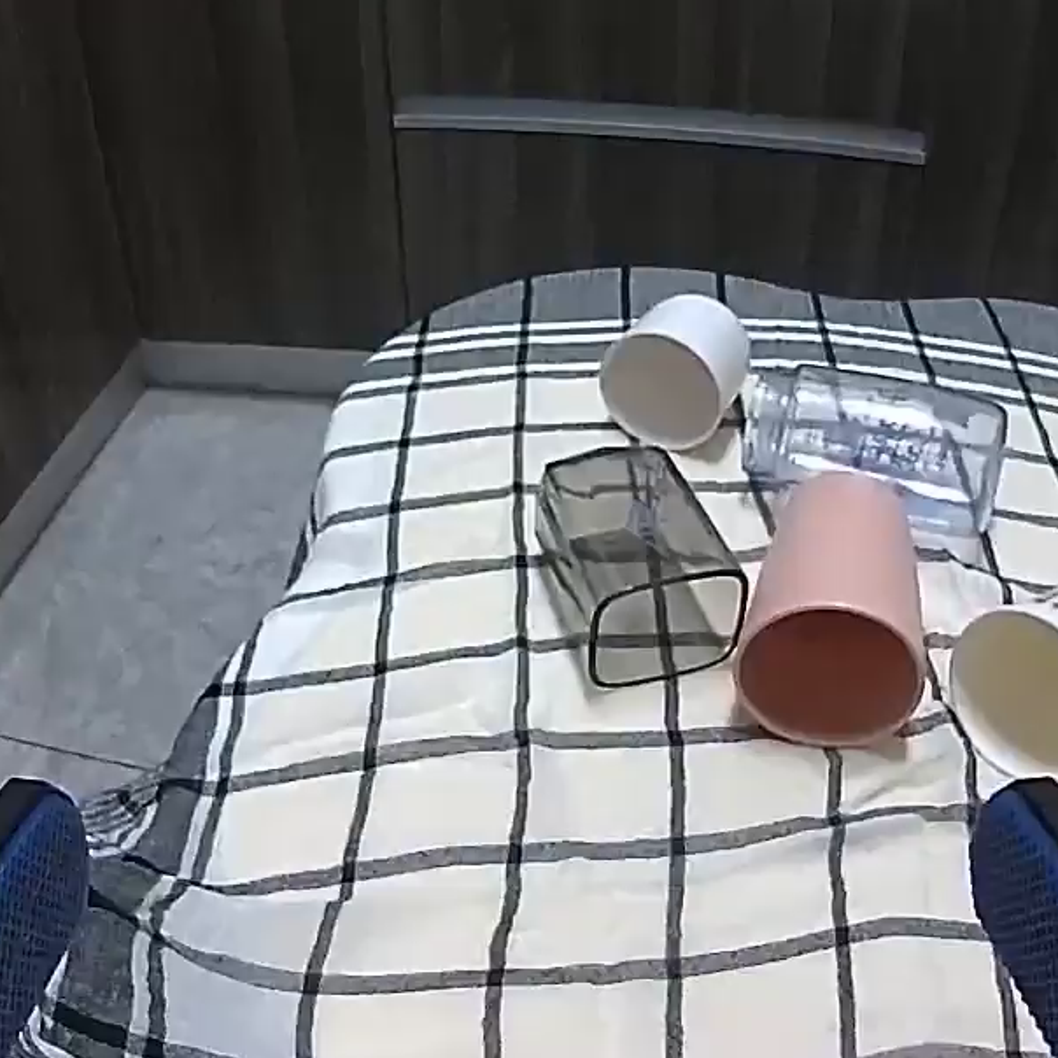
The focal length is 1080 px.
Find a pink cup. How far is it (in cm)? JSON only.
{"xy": [831, 615], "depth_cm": 40.3}
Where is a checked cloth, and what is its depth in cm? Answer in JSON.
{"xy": [631, 957], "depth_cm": 34.5}
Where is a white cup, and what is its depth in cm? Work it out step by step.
Location: (678, 368)
Opposite edges: (626, 432), (731, 311)
Span in the image = √((731 - 626)² + (432 - 311)²) = 160 px
True span ≈ 8.4 cm
Depth = focal length × true span / span in the image = 1080 × 8.4 / 160 = 56.7 cm
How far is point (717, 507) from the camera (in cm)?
53.5
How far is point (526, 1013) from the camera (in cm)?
32.9
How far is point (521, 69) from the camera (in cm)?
110.9
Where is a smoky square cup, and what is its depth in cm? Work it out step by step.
Location: (640, 563)
Opposite edges: (549, 590), (720, 538)
Span in the image = √((720 - 549)² + (590 - 538)²) = 179 px
True span ≈ 8.6 cm
Depth = focal length × true span / span in the image = 1080 × 8.6 / 179 = 51.9 cm
